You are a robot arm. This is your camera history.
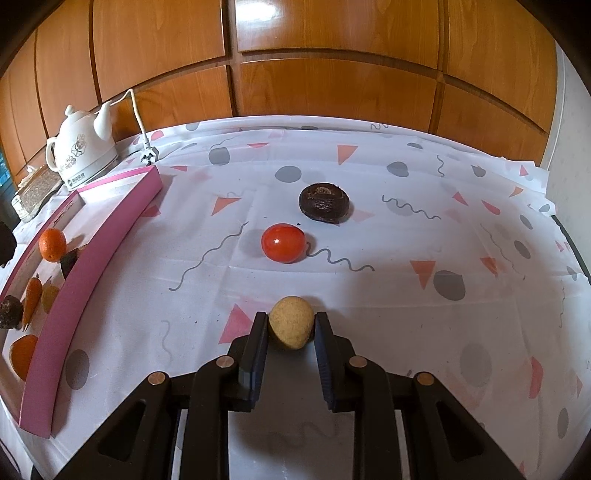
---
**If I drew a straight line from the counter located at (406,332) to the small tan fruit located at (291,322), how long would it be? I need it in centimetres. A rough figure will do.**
About 7 cm.

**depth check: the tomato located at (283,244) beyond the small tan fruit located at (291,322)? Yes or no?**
Yes.

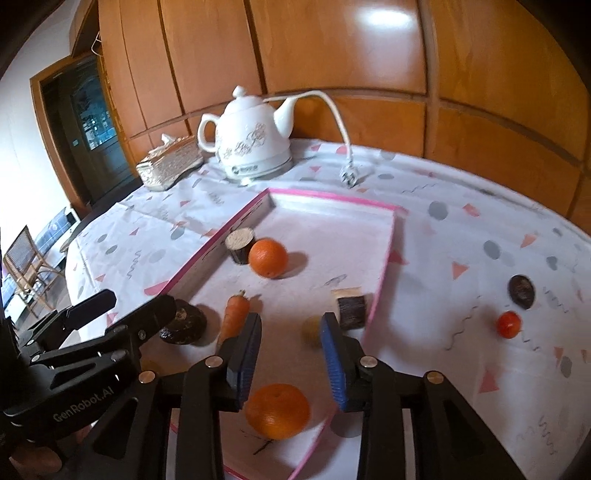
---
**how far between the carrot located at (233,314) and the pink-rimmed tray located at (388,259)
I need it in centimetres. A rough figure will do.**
About 17 cm.

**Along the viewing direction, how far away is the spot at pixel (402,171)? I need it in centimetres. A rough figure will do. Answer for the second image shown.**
About 37 cm.

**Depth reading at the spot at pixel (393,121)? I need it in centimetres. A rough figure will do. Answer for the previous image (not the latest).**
About 33 cm.

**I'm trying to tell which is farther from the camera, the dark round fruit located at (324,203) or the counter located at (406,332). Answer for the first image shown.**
The dark round fruit.

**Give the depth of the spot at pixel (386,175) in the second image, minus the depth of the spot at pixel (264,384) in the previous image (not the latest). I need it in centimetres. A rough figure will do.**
27 cm.

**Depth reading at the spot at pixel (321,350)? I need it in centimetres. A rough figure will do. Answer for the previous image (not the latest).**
About 9 cm.

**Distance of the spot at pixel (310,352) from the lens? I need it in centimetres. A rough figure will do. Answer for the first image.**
About 11 cm.

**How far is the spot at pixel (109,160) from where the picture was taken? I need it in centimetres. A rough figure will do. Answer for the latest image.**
About 262 cm.

